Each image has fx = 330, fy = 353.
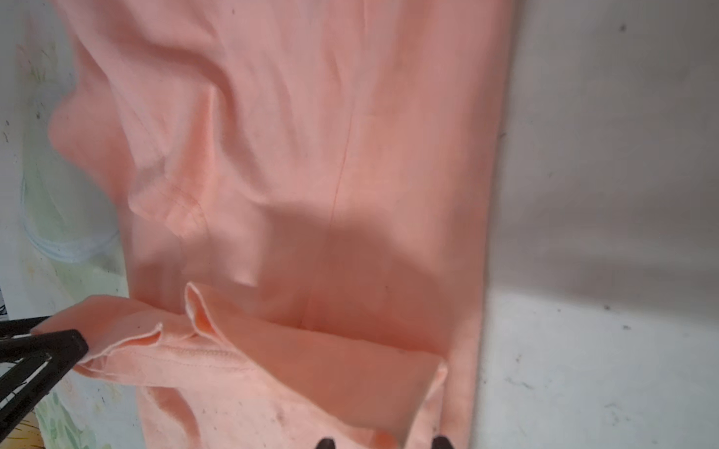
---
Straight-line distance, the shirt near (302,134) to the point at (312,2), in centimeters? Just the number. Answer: 4.5
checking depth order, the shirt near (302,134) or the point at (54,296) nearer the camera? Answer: shirt near (302,134)
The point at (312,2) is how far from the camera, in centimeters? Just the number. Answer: 13.7
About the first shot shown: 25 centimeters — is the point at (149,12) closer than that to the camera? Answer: Yep
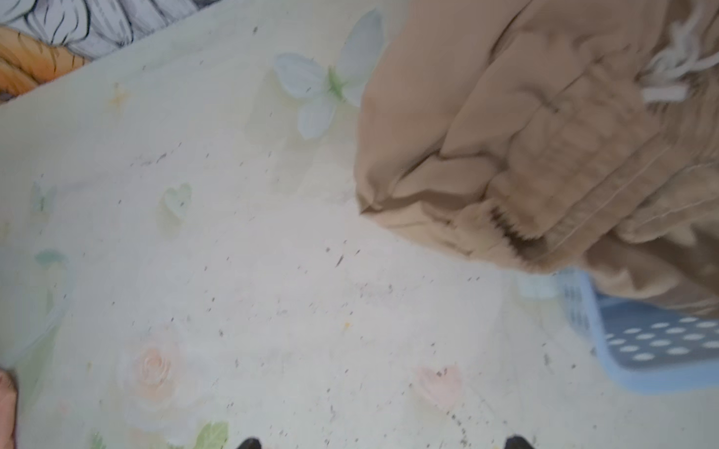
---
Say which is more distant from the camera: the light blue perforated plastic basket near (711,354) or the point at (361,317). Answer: point at (361,317)
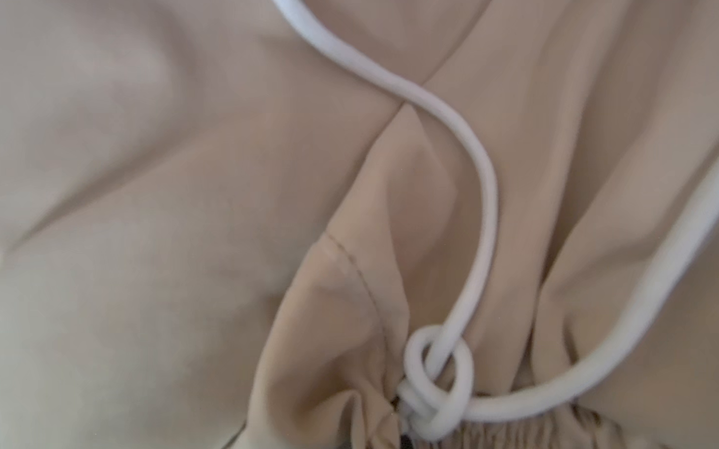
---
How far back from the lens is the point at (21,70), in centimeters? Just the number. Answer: 8.1
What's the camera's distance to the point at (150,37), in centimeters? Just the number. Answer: 8.2
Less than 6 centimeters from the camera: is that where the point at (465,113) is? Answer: Nope
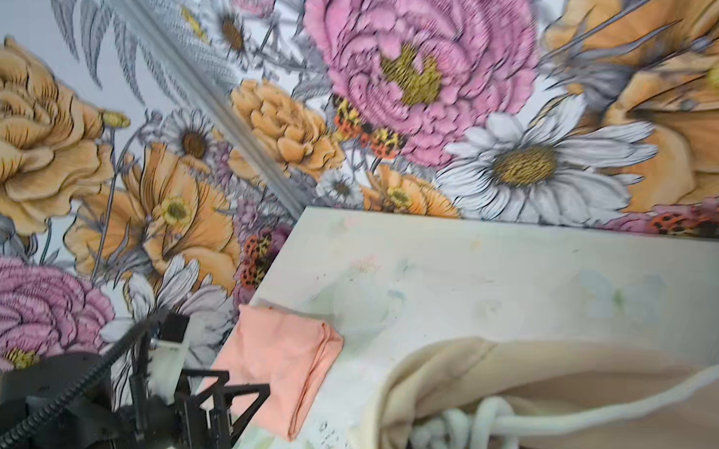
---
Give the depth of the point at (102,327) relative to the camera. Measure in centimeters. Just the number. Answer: 66.2
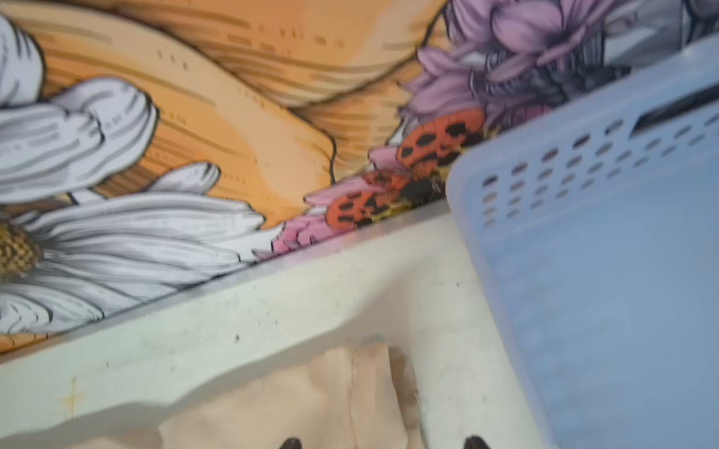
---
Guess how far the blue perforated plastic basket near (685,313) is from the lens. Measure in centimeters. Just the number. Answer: 16.7
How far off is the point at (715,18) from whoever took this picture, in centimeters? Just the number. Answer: 16.0
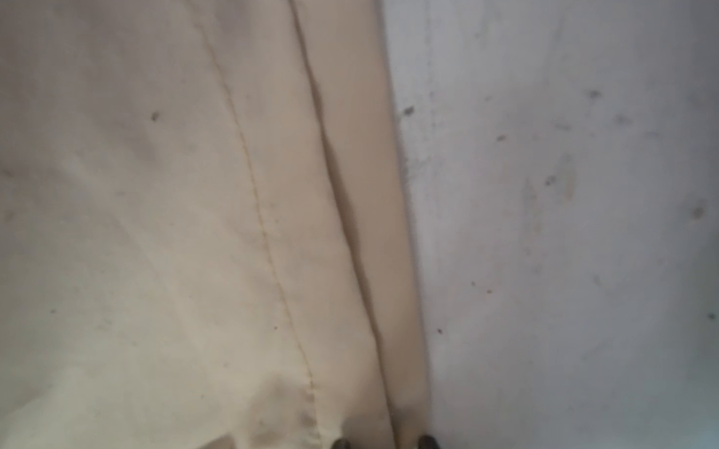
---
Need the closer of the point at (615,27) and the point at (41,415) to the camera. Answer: point at (615,27)
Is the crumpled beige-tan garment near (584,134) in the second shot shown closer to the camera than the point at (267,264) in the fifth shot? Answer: Yep
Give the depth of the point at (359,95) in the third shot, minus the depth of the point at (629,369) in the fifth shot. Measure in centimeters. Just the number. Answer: -7.4
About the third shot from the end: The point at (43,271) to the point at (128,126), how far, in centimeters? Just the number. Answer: 28.3
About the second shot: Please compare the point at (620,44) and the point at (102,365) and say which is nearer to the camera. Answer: point at (620,44)
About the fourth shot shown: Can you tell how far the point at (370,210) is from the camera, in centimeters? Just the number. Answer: 87.7
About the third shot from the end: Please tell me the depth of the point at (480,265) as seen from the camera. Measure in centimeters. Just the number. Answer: 60.9
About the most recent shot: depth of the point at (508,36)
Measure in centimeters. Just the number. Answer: 7.7
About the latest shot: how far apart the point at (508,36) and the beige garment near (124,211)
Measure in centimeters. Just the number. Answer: 10.2
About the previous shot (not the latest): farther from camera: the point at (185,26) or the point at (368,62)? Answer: point at (368,62)
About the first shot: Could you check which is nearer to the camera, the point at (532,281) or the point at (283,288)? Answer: point at (532,281)
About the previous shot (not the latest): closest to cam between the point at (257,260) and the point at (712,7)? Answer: point at (712,7)
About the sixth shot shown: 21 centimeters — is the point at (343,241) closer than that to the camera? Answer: Yep
